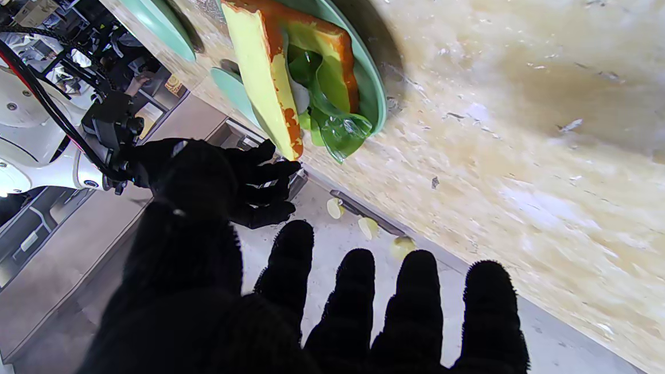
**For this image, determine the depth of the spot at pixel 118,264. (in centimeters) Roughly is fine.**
~72cm

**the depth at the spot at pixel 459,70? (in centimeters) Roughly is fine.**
~19cm

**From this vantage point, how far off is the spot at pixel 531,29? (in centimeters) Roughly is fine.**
~14cm

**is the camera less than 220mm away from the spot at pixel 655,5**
yep

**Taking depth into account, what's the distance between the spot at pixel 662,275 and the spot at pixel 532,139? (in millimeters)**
~139mm

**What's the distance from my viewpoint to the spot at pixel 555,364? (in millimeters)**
~444mm

